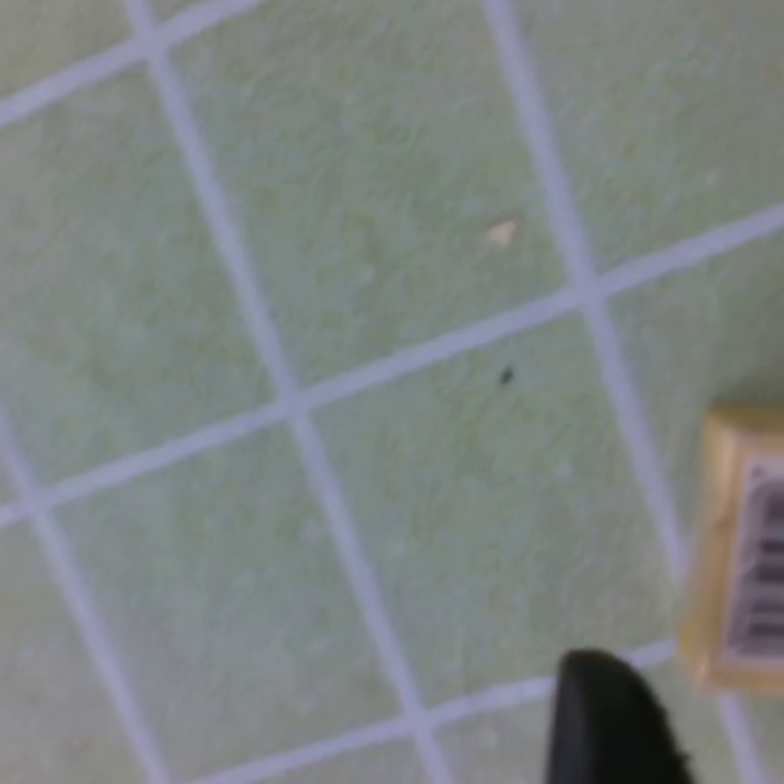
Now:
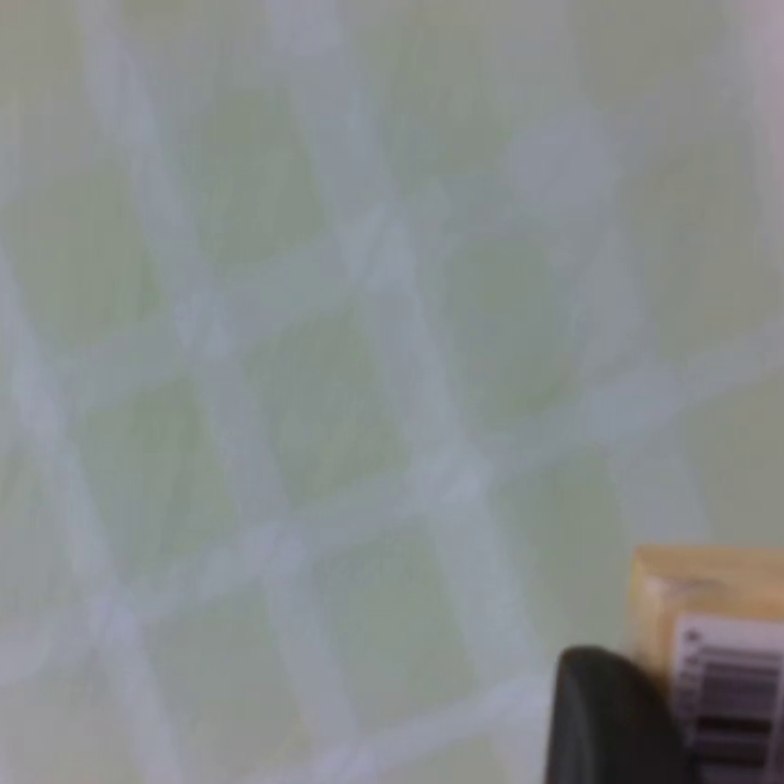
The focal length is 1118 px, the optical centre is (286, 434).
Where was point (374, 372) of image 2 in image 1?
out of view
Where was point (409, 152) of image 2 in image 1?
out of view
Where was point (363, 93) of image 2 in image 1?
out of view
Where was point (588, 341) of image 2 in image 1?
out of view
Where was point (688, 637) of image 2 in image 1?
moved
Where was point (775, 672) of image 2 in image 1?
moved
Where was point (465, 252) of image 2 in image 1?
out of view
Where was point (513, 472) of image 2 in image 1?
out of view
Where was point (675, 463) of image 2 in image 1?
out of view
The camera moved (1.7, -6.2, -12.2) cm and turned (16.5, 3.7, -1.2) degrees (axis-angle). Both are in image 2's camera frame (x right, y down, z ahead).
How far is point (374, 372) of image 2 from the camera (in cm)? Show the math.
Match in image 1: out of view, so can't triangulate
Depth ≈ 27.5 cm
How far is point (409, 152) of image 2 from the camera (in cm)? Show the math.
Match in image 1: out of view, so can't triangulate
Depth ≈ 27.8 cm
